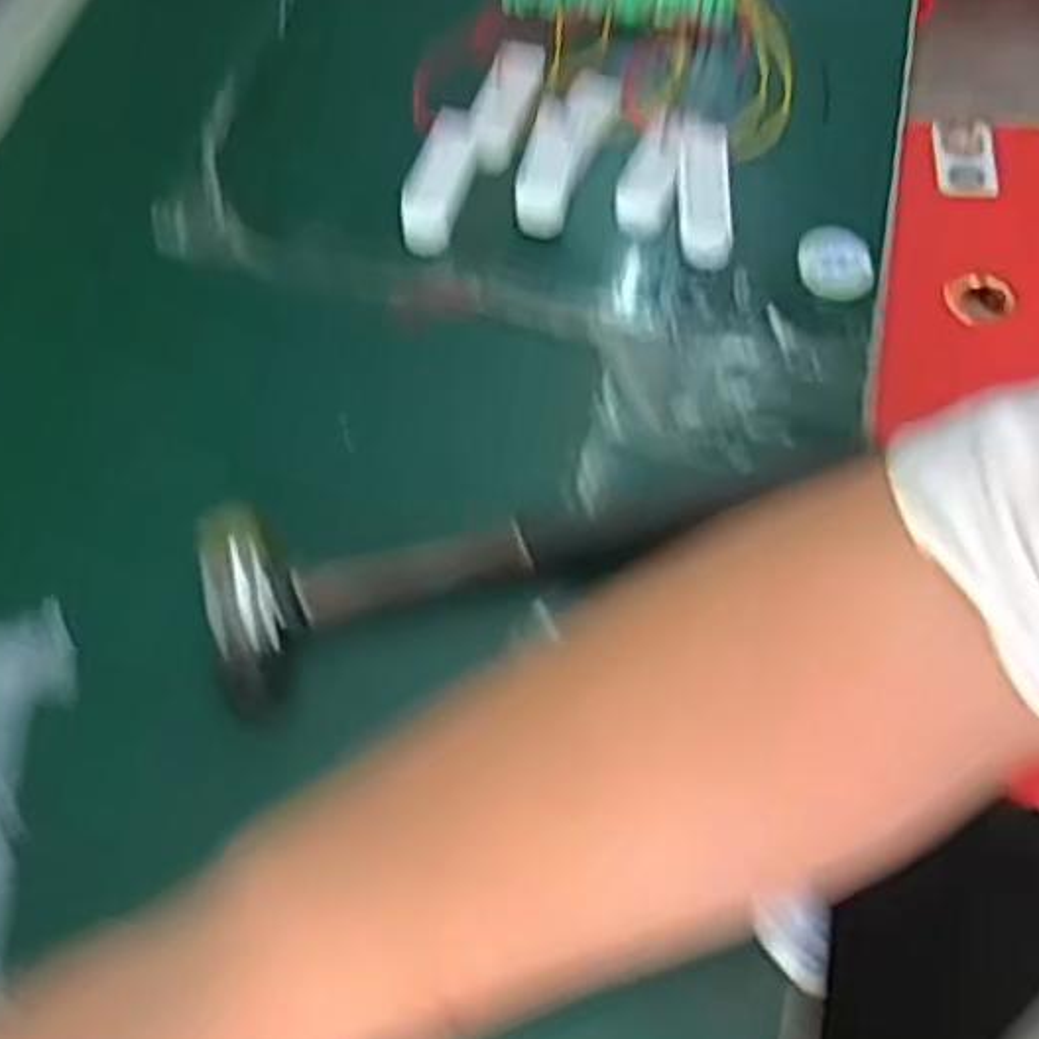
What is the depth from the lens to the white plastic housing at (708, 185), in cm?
49.4
